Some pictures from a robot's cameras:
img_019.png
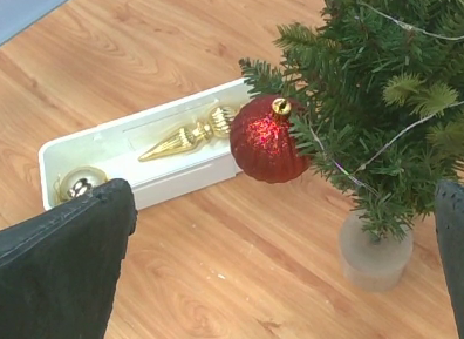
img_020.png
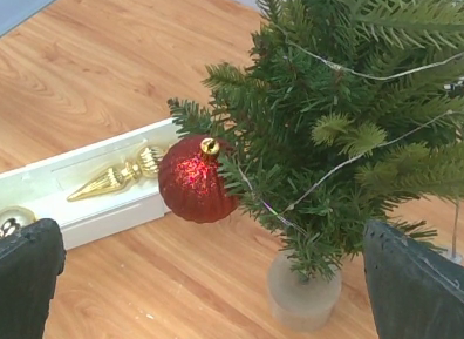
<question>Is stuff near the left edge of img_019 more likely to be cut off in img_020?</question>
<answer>yes</answer>
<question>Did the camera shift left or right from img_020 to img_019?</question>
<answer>left</answer>
